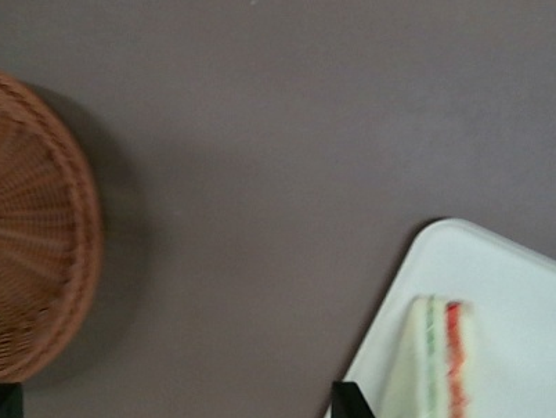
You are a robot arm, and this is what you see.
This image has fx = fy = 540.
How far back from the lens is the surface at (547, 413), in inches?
~19.6in

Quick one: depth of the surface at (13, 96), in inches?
~16.2in

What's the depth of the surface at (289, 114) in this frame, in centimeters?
~46.7cm

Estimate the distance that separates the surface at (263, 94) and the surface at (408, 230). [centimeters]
~17.4cm

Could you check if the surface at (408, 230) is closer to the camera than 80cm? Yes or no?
Yes

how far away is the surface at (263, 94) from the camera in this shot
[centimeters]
~46.5cm

